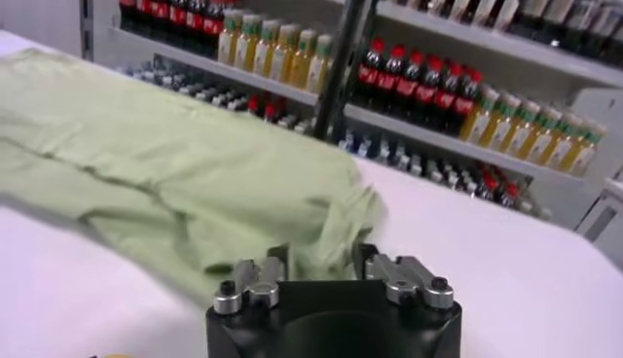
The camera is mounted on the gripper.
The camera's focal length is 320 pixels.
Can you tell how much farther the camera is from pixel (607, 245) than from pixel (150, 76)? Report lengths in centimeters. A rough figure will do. Around 47 cm, I think.
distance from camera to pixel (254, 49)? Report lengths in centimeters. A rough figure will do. Looks like 120 cm.
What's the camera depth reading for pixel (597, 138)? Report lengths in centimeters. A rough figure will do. I'd say 108 cm.
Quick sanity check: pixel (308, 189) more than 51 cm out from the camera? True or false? false
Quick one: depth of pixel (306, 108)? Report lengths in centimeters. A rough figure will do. I'd estimate 140 cm.
